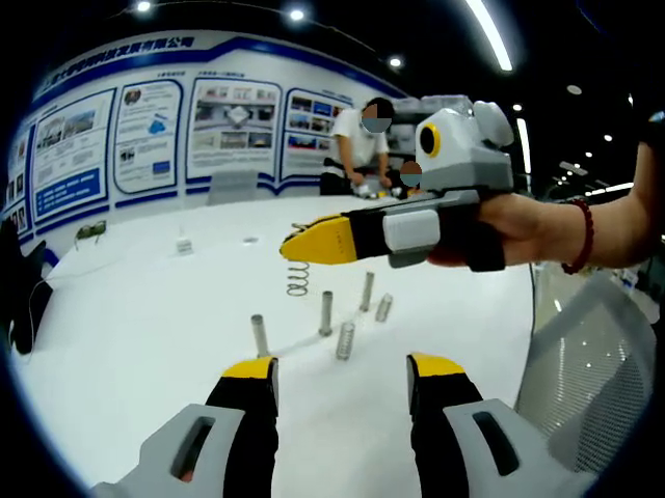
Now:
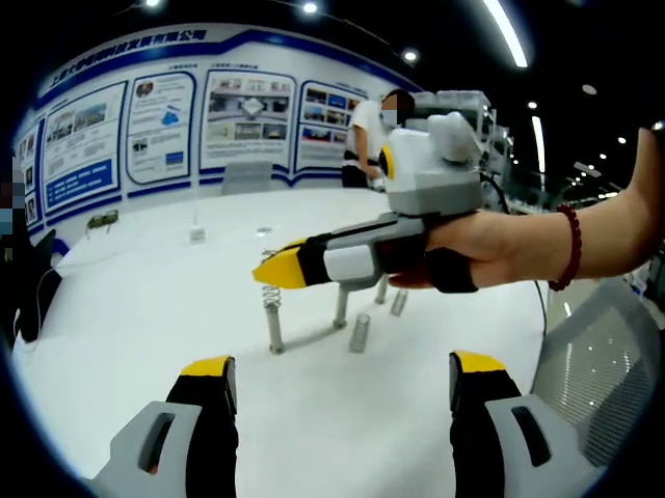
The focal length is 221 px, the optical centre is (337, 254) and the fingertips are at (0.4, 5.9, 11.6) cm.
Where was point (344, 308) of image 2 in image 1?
[329, 317]
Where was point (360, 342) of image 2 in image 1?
[345, 349]
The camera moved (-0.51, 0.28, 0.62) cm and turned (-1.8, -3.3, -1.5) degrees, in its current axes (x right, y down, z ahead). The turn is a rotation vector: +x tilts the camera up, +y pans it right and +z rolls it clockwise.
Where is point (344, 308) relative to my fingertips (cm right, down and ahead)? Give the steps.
In image 1: (329, 317)
Lens distortion: small
Without the rotation = (329, 317) rotated by (1.8, 3.3, 1.5) degrees = (340, 309)
Shift in x = 340 - 344 = -4 px, too small to triangulate
Depth ≈ 24.2 cm
Right of the camera ≈ 0.7 cm
Down from the camera ≈ 6.1 cm
Offset = (right, down, depth) - fingertips = (0.7, 6.1, 24.2) - (0.4, 5.9, 11.6) = (0.3, 0.2, 12.6) cm
Would the fingertips close on that exact spot? no
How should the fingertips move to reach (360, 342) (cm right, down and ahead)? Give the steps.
In image 1: (345, 349)
Lens distortion: small
Without the rotation = (345, 349) rotated by (1.8, 3.3, 1.5) degrees = (355, 342)
Shift in x = 355 - 360 = -5 px, too small to triangulate
Depth ≈ 22.3 cm
Right of the camera ≈ 2.4 cm
Down from the camera ≈ 9.4 cm
Offset = (right, down, depth) - fingertips = (2.4, 9.4, 22.3) - (0.4, 5.9, 11.6) = (2.0, 3.5, 10.7) cm
Would the fingertips close on that exact spot? no
